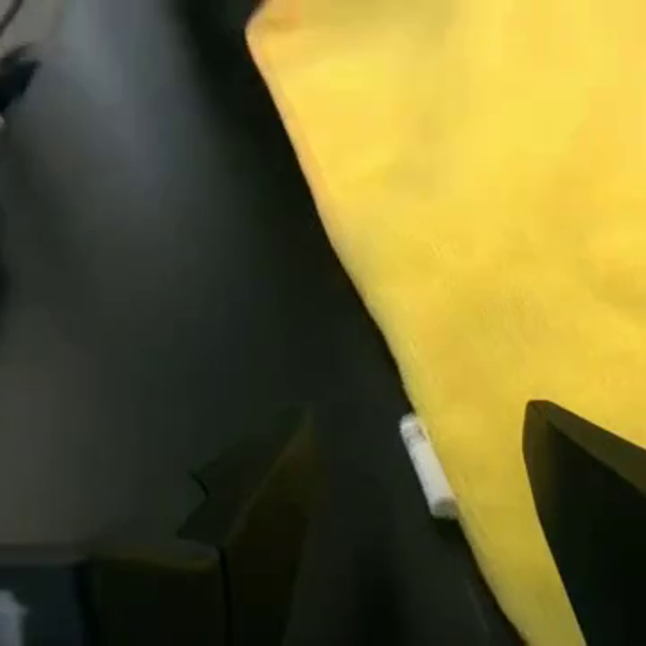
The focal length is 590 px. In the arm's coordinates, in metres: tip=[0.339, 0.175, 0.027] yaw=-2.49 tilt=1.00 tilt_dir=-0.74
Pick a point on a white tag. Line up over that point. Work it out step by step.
White tag: at (426, 462)
Where the gripper would land: (443, 480)
Gap right in the image ≈ -0.004 m
Gap up in the image ≈ 0.005 m
Image right, in the arm's axes = (cos(yaw), sin(yaw)) = (cos(-2.49), sin(-2.49)) = (-0.795, -0.606)
Image up, in the arm's axes = (-sin(yaw), cos(yaw)) = (0.606, -0.795)
Move = gap right × image right + gap up × image up = -0.004 × (-0.795, -0.606) + 0.005 × (0.606, -0.795) = (0.006, -0.002) m
Goal = tip + move = (0.339, 0.175) + (0.006, -0.002) = (0.345, 0.173) m
Distance to move = √(0.006² + (-0.002)²) = 0.006 m
Lined up before the move (within 0.02 m)? 0.006 < 0.02, so yes
